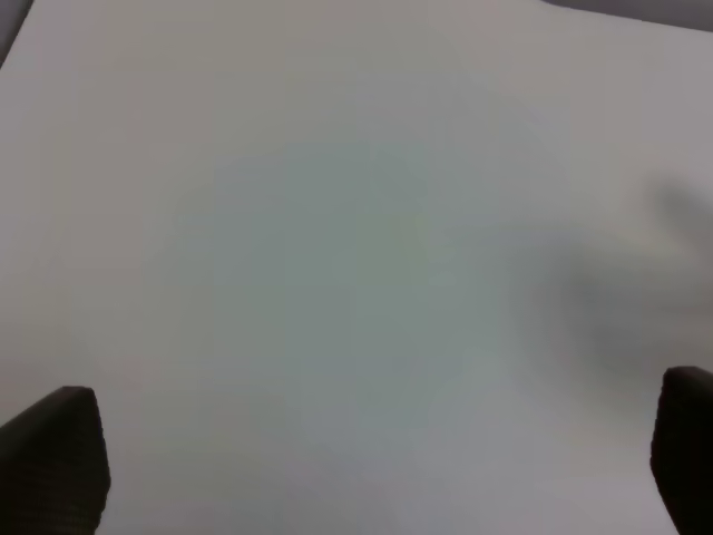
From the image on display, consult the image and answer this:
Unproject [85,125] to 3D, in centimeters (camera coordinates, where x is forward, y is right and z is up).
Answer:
(50.4, -20.2, 10.6)

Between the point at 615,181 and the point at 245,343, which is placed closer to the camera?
the point at 245,343

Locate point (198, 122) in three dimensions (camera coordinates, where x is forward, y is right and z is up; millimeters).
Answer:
(518, -122, 112)

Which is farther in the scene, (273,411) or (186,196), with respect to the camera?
(186,196)

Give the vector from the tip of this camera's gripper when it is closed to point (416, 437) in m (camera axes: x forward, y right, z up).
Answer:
(0.302, 0.031, -0.076)

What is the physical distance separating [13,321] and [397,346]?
24.2 centimetres

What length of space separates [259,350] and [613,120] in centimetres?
35.1

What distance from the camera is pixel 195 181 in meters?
0.49

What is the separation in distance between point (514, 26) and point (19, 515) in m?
0.60

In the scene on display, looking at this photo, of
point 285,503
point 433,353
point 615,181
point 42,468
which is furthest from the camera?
point 615,181

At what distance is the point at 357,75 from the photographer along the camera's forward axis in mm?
560

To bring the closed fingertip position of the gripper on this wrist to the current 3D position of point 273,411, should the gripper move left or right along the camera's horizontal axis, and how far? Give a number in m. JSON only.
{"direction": "left", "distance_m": 0.057}

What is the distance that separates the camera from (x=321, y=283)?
0.47 metres

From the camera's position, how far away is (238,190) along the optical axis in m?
0.49

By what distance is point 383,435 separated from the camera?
1.378 ft

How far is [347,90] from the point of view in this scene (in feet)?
1.80

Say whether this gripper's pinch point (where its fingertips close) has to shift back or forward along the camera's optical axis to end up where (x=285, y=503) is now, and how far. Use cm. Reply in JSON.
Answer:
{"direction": "forward", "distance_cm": 27.4}

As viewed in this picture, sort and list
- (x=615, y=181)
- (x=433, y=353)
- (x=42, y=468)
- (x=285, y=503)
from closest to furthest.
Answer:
(x=42, y=468) < (x=285, y=503) < (x=433, y=353) < (x=615, y=181)

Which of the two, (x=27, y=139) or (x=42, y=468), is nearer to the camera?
(x=42, y=468)

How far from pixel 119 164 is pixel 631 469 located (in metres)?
0.40

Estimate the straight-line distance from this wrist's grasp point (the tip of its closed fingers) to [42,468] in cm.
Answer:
5.4

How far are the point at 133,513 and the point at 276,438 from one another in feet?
0.29

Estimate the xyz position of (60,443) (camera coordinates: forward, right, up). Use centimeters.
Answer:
(10.4, -4.5, -2.6)

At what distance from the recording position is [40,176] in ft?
1.57

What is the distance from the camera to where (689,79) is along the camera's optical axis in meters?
0.60

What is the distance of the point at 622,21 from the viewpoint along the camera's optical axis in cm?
62.8

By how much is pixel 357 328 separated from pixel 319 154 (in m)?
0.14
